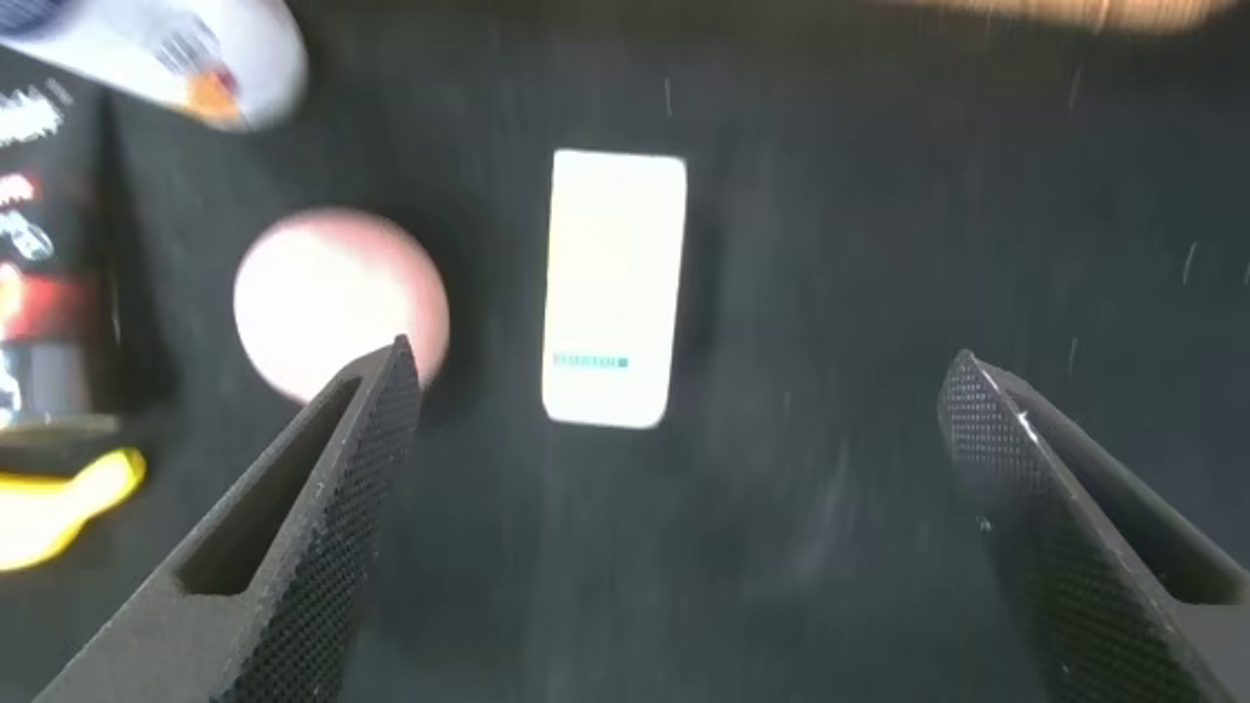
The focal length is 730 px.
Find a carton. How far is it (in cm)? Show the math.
Pixel: (614, 285)
Edges: (603, 426), (622, 153)
Size in the image = √((622 − 603)² + (426 − 153)²) = 274 px
True size ≈ 8.5 cm
Distance from the camera = focal length × true size ÷ size in the image = 730 × 8.5 ÷ 274 = 22.6 cm
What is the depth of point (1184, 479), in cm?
26.5
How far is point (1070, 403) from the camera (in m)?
0.264
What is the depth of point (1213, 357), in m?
0.258
